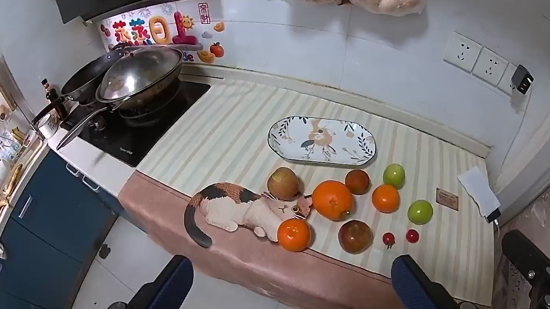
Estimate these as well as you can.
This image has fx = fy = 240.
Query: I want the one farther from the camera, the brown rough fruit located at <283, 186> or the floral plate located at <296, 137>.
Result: My answer is the floral plate.
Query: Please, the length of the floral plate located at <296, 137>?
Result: 28 cm.
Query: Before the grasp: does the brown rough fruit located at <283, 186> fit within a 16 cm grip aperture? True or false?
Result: True
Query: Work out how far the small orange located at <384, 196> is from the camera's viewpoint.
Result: Depth: 49 cm.
